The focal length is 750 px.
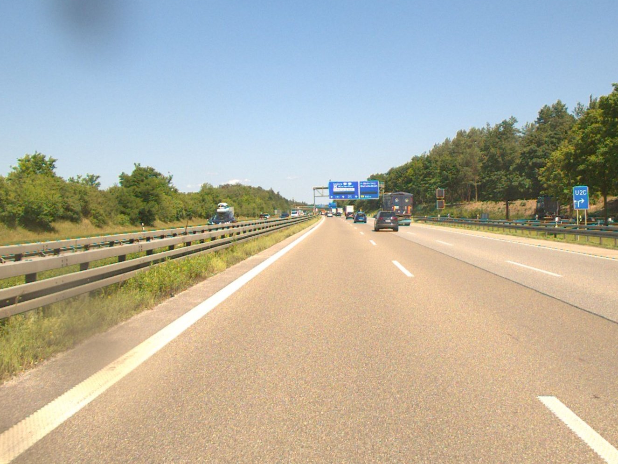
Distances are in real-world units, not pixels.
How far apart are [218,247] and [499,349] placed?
14767 millimetres

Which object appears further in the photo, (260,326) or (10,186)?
(10,186)

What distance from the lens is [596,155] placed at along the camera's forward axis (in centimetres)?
5732

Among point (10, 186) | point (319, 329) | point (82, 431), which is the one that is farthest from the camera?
point (10, 186)

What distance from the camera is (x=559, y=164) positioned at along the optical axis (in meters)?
60.4

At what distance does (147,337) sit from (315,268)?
435 inches

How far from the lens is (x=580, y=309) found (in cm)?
1163

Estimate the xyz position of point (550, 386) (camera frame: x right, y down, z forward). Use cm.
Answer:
(213, 130, 656)

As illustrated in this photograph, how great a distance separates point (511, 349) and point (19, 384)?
196 inches

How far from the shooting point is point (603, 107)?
166 feet

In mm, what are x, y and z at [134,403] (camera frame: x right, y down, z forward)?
(-1362, 1279, 6054)

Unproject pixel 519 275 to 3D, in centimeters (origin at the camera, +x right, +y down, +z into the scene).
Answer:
(515, 102, 1820)

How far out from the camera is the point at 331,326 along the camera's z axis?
33.3 feet

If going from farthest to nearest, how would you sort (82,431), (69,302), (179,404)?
(69,302) → (179,404) → (82,431)

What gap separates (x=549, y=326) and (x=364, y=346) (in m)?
2.91

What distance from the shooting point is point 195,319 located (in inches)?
421

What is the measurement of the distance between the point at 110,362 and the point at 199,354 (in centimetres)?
93

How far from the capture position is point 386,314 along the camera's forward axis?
36.6 ft

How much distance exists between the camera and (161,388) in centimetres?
650

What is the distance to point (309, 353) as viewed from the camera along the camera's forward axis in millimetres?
8075

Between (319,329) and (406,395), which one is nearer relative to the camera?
(406,395)

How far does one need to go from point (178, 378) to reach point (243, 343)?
1.89 m

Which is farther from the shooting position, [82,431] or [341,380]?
[341,380]
